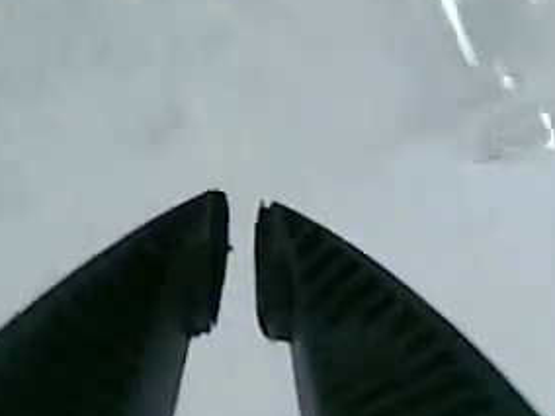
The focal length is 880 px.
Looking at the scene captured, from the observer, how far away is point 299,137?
0.245m

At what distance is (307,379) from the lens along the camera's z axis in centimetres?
10.8

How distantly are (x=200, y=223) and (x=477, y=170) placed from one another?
150mm

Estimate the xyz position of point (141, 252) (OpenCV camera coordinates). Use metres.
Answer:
(-0.018, 0.006, 0.121)

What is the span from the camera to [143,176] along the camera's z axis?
0.237 meters

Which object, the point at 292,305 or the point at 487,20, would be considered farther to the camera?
the point at 487,20

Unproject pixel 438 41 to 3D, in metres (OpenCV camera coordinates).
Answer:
(0.046, -0.047, 0.248)

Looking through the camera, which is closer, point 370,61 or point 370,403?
point 370,403

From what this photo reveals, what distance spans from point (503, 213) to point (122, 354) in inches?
7.27

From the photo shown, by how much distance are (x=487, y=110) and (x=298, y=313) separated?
0.515 feet

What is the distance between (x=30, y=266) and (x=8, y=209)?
1.6 centimetres

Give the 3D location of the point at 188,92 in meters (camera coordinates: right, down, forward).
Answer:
(-0.024, -0.031, 0.234)

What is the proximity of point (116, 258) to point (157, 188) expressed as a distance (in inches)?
4.75

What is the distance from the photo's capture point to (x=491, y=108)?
257 millimetres

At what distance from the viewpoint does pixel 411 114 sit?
25.1 centimetres

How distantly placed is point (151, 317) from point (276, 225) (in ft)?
0.098

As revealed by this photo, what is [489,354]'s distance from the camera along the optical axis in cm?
27.6

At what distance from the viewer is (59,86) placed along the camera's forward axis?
22.6cm

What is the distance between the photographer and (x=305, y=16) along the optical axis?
23.7 cm

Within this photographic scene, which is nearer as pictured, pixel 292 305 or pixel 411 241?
pixel 292 305

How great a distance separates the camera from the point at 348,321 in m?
0.111
